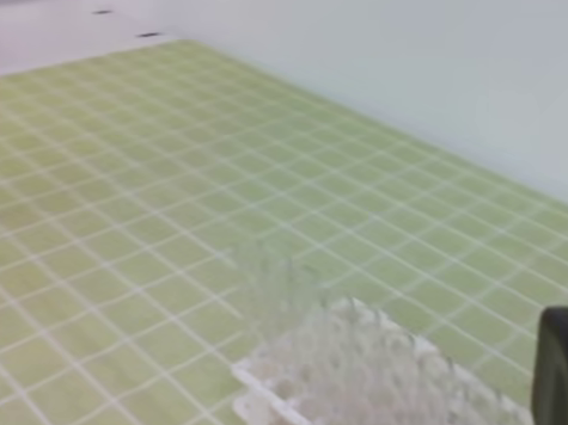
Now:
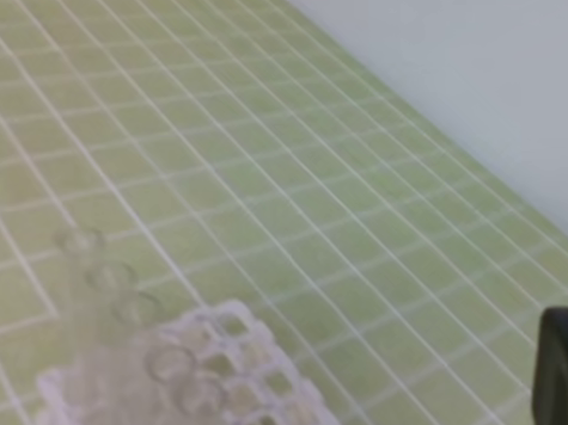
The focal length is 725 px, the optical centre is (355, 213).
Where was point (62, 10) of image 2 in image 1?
[130, 138]
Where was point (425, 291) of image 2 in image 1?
[486, 278]
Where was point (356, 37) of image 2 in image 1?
[368, 101]
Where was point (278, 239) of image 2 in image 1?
[357, 265]
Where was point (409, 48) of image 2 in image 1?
[415, 97]
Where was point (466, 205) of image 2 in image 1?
[500, 208]
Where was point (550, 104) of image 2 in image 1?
[545, 109]
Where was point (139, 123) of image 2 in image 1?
[220, 206]
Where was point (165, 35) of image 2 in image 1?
[216, 137]
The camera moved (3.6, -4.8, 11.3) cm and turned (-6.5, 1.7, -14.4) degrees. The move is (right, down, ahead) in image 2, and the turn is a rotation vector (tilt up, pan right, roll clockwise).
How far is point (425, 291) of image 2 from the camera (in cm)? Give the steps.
Match in image 1: (486, 278)
Lens distortion: small
Corrected for the turn = (486, 278) rotated by (6.5, -1.7, 14.4) degrees = (454, 224)
Parallax in y = 224 − 291 = -67 px
Pixels from centre = 224 − 213 = 11 px
Depth = (focal length × move down − pixels from centre × move ahead) / parallax = (725 × (-4.8) − 11 × 11.3) / (-67) = (-3480 − 124.3) / (-67) = -3604.3 / (-67) = 53.8 cm
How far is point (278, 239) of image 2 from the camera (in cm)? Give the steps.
Match in image 1: (357, 265)
Lens distortion: small
Corrected for the turn = (357, 265) rotated by (6.5, -1.7, 14.4) degrees = (333, 180)
Parallax in y = 180 − 239 = -59 px
Pixels from centre = 180 − 213 = -33 px
Depth = (focal length × move down − pixels from centre × move ahead) / parallax = (725 × (-4.8) − (-33) × 11.3) / (-59) = (-3480 − (-372.9)) / (-59) = -3107.1 / (-59) = 52.7 cm
